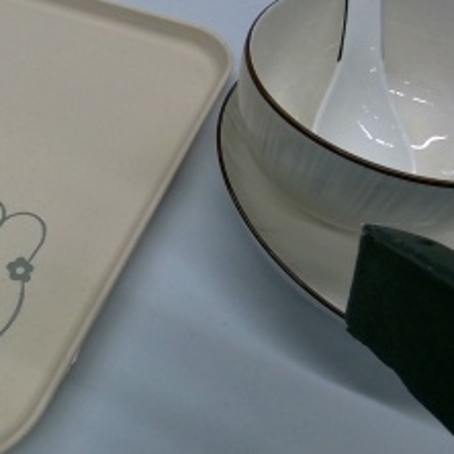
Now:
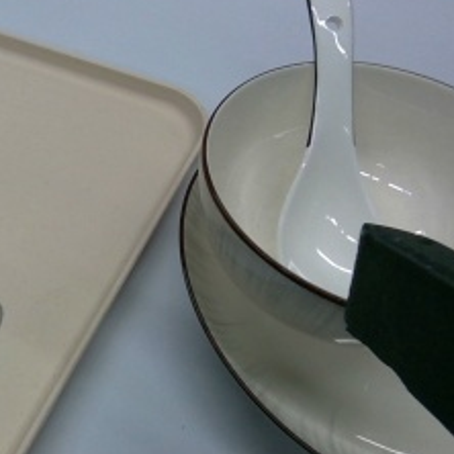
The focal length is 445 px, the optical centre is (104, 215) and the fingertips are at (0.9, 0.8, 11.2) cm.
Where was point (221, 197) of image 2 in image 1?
[270, 92]
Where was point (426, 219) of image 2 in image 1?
[449, 129]
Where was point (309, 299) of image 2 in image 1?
[355, 178]
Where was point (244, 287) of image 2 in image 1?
[287, 183]
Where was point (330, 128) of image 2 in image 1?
[359, 47]
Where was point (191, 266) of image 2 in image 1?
[231, 177]
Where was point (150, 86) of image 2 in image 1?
[173, 27]
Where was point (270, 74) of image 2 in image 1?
out of view
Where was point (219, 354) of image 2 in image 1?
[268, 251]
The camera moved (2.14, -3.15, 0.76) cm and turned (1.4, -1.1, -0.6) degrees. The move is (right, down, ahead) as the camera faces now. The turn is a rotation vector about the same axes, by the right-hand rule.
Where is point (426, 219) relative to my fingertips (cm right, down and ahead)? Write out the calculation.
Same point in image 1: (449, 129)
Lens distortion: small
Without the rotation = (449, 129) rotated by (-1.4, 1.1, 0.6) degrees = (462, 143)
Shift in y = 143 - 219 = -76 px
Pixels from centre = 143 - 215 = -72 px
Depth = (focal length × move down - pixels from centre × move ahead) / shift = (445 × (-3.15) - (-72) × 0.76) / (-76) = (-1401.75 - (-54.72)) / (-76) = -1347.03 / (-76) = 17.7 cm
Right of the camera = (x - centre x) × depth / focal length = (426 - 104) × 17.7 / 445 = 12.8 cm
Down from the camera = (y - centre y) × depth / focal length = (219 - 215) × 17.7 / 445 = 0.2 cm
From the fingertips = (right, down, depth) - fingertips = (12.8, 0.2, 17.7) - (0.9, 0.8, 11.2) = (11.9, -0.6, 6.5) cm
Between the fingers? no
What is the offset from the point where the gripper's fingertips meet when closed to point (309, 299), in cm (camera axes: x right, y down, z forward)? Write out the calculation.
Same point in image 1: (355, 178)
Lens distortion: small
Without the rotation = (355, 178) rotated by (-1.4, 1.1, 0.6) degrees = (366, 191)
Shift in y = 191 - 299 = -108 px
Pixels from centre = 191 - 215 = -24 px
Depth = (focal length × move down - pixels from centre × move ahead) / shift = (445 × (-3.15) - (-24) × 0.76) / (-108) = (-1401.75 - (-18.24)) / (-108) = -1383.51 / (-108) = 12.8 cm
Right of the camera = (x - centre x) × depth / focal length = (309 - 104) × 12.8 / 445 = 5.9 cm
Down from the camera = (y - centre y) × depth / focal length = (299 - 215) × 12.8 / 445 = 2.4 cm
From the fingertips = (right, down, depth) - fingertips = (5.9, 2.4, 12.8) - (0.9, 0.8, 11.2) = (5.0, 1.6, 1.6) cm
Between the fingers? no
